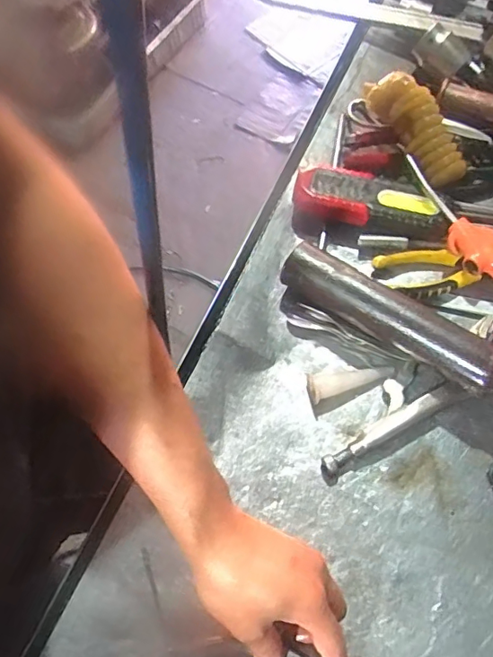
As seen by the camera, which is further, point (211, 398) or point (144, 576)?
point (211, 398)

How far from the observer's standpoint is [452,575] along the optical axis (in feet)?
1.376

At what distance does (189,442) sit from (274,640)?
16.1 cm

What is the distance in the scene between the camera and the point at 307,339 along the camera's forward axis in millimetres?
525

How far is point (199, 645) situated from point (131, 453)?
0.177 m

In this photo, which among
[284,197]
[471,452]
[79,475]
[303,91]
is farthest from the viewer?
[303,91]

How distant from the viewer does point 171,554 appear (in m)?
0.422

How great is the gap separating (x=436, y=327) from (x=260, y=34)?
2205 millimetres

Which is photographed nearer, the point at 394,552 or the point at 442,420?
the point at 394,552

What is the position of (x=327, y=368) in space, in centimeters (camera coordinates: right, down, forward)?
(7.8, 3.9, 50.3)

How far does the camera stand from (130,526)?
16.77 inches

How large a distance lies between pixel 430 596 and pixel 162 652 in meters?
0.218

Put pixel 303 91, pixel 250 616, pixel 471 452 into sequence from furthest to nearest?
pixel 303 91 → pixel 471 452 → pixel 250 616

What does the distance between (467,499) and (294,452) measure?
159 millimetres

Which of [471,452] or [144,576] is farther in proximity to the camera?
[471,452]

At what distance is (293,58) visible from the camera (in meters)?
2.190

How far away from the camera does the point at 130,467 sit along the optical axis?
0.338m

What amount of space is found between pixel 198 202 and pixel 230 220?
0.115 metres

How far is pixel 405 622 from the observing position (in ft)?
1.323

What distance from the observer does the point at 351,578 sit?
1.378ft

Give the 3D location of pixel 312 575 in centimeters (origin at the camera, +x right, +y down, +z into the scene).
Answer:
(4.4, 16.8, 34.4)

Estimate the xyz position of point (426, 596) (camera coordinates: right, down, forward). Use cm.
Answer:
(14.8, 22.1, 41.1)

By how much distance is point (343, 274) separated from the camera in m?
0.498
